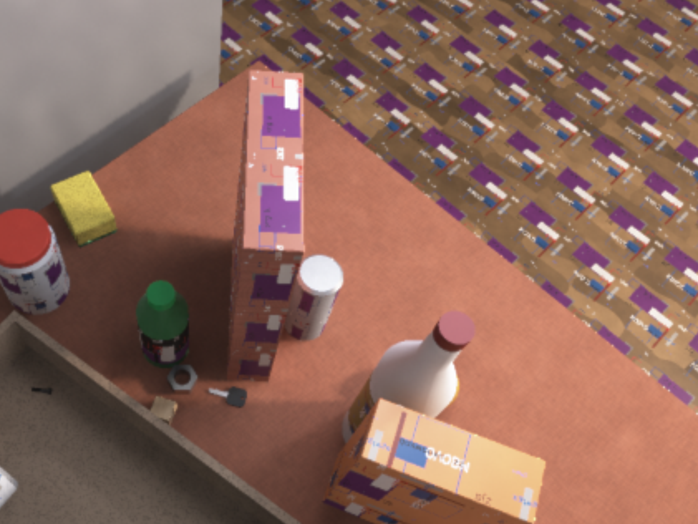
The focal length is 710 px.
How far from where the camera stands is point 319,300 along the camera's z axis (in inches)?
31.34

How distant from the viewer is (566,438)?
90.1cm

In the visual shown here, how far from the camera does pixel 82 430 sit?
779mm

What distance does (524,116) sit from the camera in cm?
227.4

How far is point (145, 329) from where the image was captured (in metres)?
0.753

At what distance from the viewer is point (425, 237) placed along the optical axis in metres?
1.009

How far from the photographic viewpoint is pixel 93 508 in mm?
740

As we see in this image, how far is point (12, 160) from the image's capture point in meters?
0.951

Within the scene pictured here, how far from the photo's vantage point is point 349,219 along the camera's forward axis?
1.001 meters
